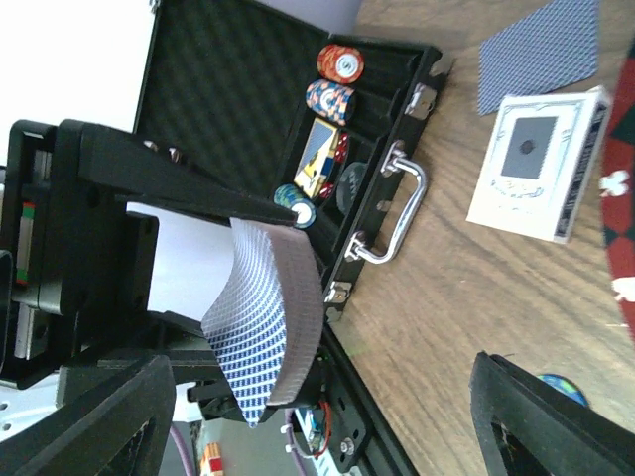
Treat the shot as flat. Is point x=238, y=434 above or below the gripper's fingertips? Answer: below
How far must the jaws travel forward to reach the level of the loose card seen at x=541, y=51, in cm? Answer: 23.3 cm
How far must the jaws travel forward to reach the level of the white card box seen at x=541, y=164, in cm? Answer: 16.8 cm
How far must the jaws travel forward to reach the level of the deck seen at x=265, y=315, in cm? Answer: 3.2 cm
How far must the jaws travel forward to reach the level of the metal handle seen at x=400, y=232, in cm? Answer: 26.0 cm
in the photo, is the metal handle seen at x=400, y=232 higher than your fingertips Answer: yes
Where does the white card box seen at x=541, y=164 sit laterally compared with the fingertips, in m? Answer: right by 0.138 m
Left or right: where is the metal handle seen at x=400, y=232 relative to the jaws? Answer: right
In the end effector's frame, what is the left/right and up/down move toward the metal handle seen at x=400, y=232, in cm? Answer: right by 7.4 cm and down by 7.8 cm
